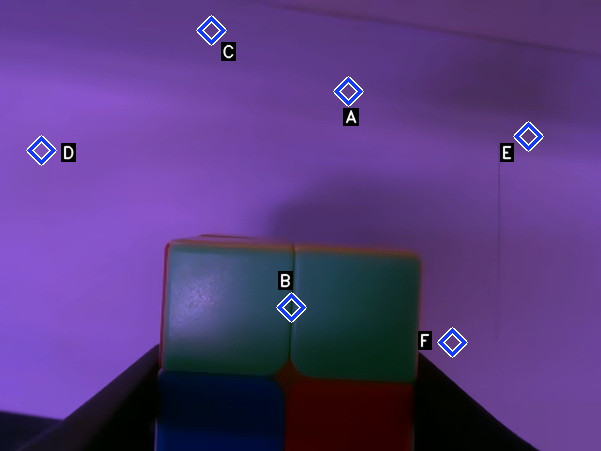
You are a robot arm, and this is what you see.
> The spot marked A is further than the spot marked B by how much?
122 millimeters.
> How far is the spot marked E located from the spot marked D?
227 millimeters.
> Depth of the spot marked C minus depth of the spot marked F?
35 millimeters.
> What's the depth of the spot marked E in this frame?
203 millimeters.
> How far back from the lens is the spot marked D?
176 millimeters.
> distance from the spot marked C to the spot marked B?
173 millimeters.
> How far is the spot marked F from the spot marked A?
124 millimeters.
